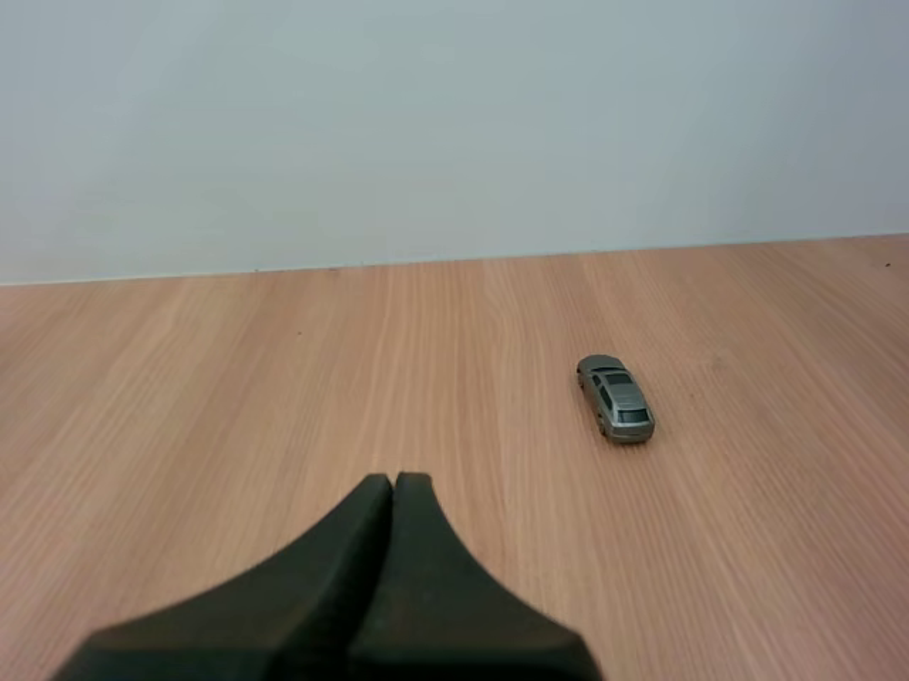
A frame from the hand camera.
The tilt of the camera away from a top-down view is 55 deg.
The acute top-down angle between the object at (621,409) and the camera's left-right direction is 81 deg.
